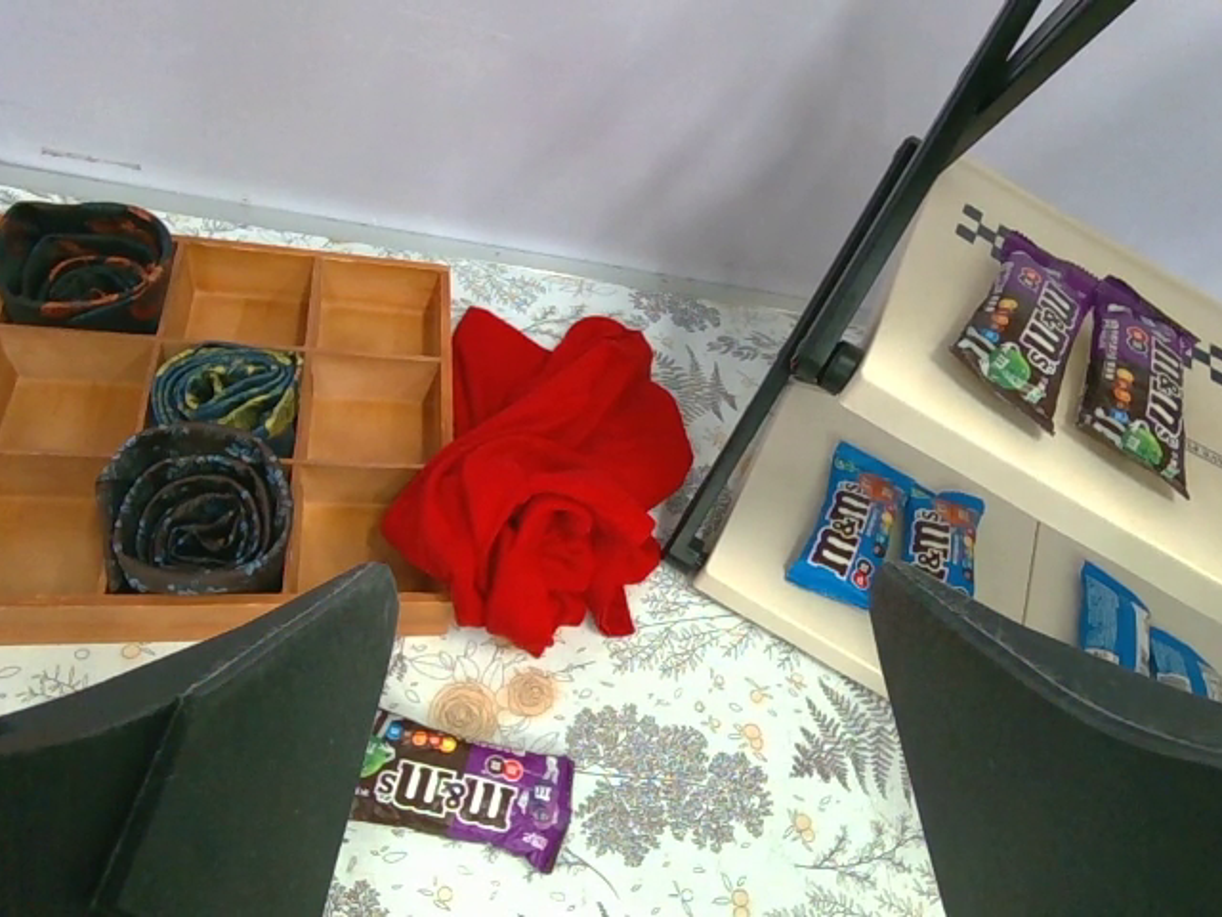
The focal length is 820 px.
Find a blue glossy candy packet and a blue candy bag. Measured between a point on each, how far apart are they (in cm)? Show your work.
Blue glossy candy packet: pixel (844, 553), depth ~ 55.3 cm
Blue candy bag: pixel (940, 514), depth ~ 60.1 cm
Gap in the image plane ~ 8.5 cm
Depth gap = 60.1 - 55.3 = 4.8 cm
Total distance = sqrt(gap in the image plane**2 + depth gap**2) = sqrt(8.5**2 + 4.8**2) = 9.8 cm
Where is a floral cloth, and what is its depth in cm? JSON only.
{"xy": [697, 702], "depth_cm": 51.6}
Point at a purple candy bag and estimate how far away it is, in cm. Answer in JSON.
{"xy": [451, 788], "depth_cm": 42.7}
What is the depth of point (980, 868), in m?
0.10
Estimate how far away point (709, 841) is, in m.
0.47
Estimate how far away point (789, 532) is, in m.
0.57
